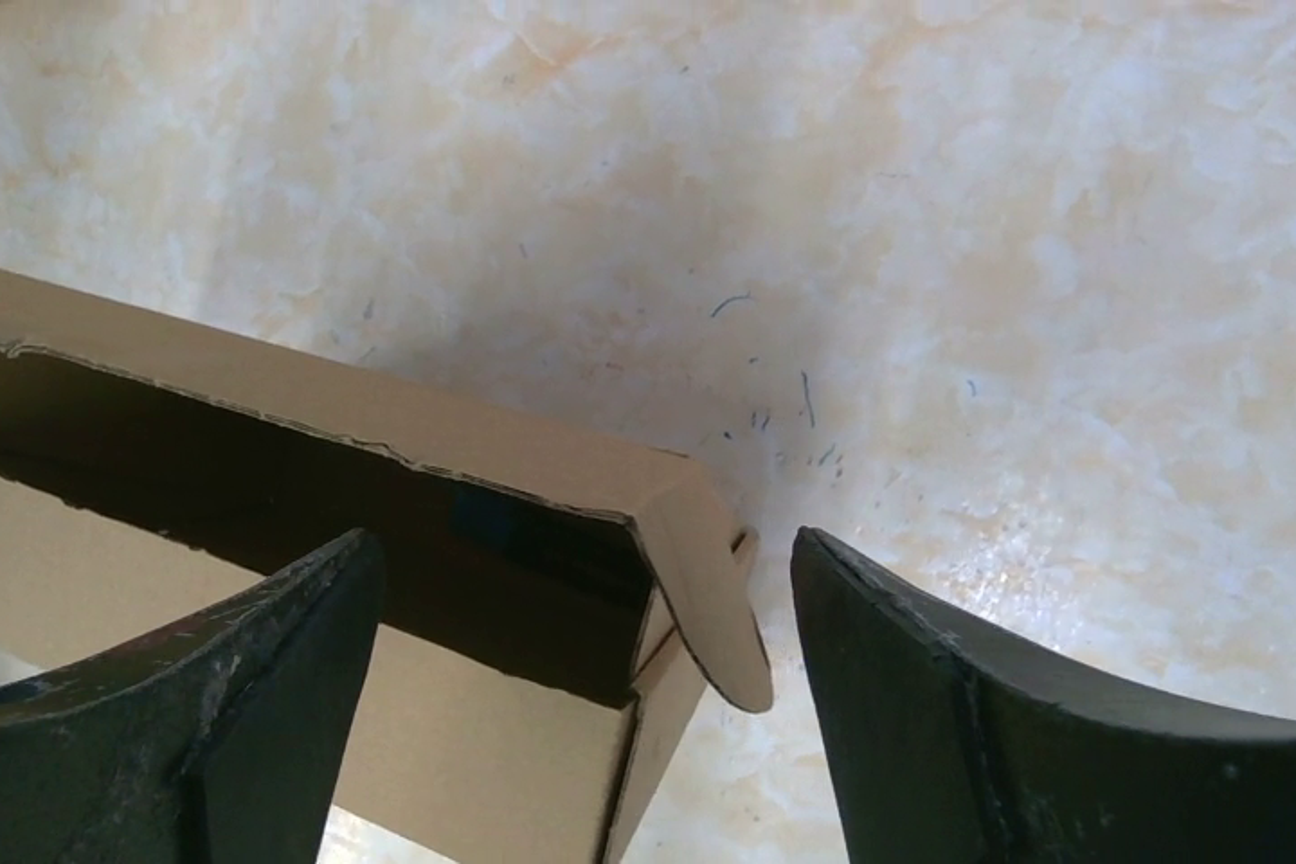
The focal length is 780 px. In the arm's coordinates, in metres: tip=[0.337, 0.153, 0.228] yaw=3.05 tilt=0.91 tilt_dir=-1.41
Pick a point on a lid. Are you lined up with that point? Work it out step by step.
Lid: pixel (540, 459)
Where the gripper would land, going straight down: (737, 483)
Offset right in the image ≈ -0.015 m
Offset up in the image ≈ 0.016 m
Image right, in the arm's axes = (cos(yaw), sin(yaw)) = (cos(3.05), sin(3.05)) = (-0.996, 0.091)
Image up, in the arm's axes = (-sin(yaw), cos(yaw)) = (-0.091, -0.996)
Move = offset right · image right + offset up · image up = -0.015 · (-0.996, 0.091) + 0.016 · (-0.091, -0.996) = (0.013, -0.017) m
New position = tip + move = (0.337, 0.153) + (0.013, -0.017) = (0.350, 0.136) m
Distance to move = √(0.013² + (-0.017)²) = 0.021 m
Lined up (within 0.02 m)? 0.021 ≥ 0.02, so no
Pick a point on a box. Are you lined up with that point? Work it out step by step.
Box: pixel (148, 454)
Where the gripper would land, going straight down: (737, 483)
Offset right in the image ≈ -0.197 m
Offset up in the image ≈ 0.014 m
Image right, in the arm's axes = (cos(yaw), sin(yaw)) = (cos(3.05), sin(3.05)) = (-0.996, 0.091)
Image up, in the arm's axes = (-sin(yaw), cos(yaw)) = (-0.091, -0.996)
Move = offset right · image right + offset up · image up = -0.197 · (-0.996, 0.091) + 0.014 · (-0.091, -0.996) = (0.195, -0.032) m
New position = tip + move = (0.337, 0.153) + (0.195, -0.032) = (0.532, 0.121) m
Distance to move = √(0.195² + (-0.032)²) = 0.198 m
Lined up (within 0.02 m)? 0.198 ≥ 0.02, so no
